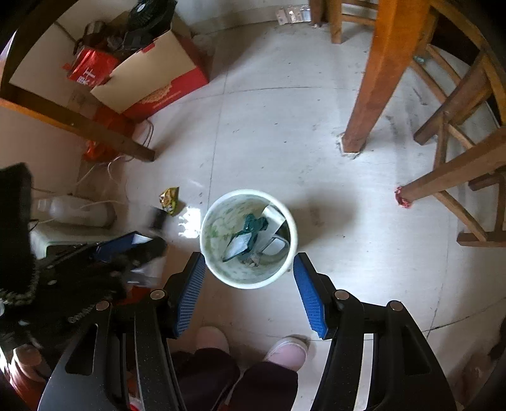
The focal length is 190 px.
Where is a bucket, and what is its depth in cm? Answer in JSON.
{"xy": [292, 249], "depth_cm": 32.2}
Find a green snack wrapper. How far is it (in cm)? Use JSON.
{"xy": [169, 195], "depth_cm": 59.1}
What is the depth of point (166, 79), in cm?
53.0
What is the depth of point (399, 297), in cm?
38.5
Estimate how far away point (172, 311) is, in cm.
7.3
